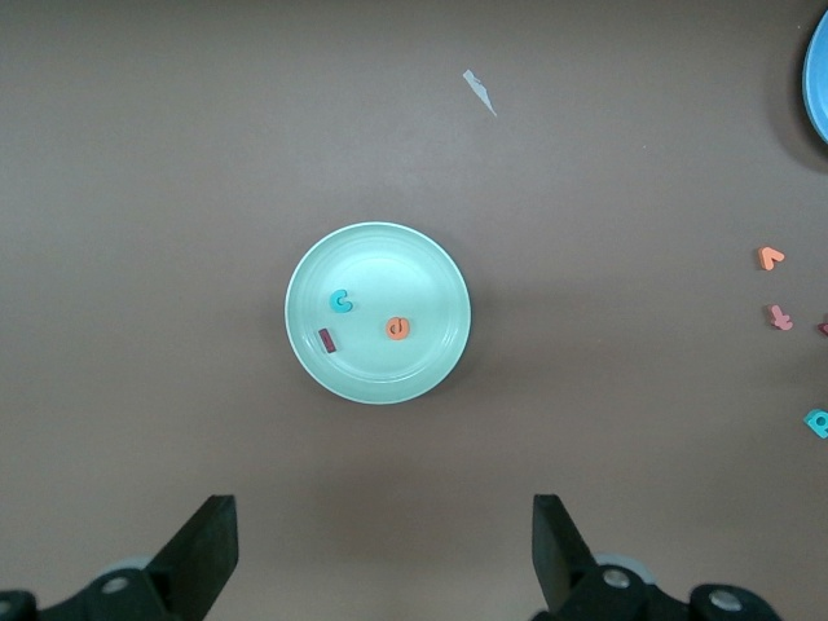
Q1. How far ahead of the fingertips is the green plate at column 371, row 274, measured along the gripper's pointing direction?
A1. about 389 mm

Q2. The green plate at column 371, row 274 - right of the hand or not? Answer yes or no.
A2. no

